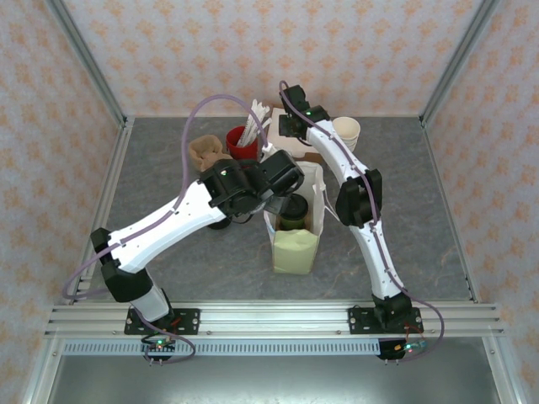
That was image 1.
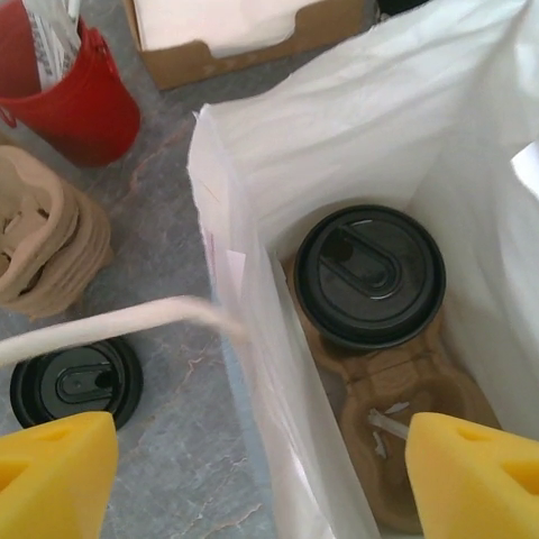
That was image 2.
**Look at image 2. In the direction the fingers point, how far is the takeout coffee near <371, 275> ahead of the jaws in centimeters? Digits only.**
16.2

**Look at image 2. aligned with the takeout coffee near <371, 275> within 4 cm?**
no

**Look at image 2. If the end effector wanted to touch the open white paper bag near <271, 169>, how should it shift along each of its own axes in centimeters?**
0.4 to the right, 2.9 up, 11.8 forward

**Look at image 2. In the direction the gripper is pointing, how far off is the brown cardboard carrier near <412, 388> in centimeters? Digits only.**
18.6

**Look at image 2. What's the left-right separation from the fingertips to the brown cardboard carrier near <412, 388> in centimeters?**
11.2 to the right

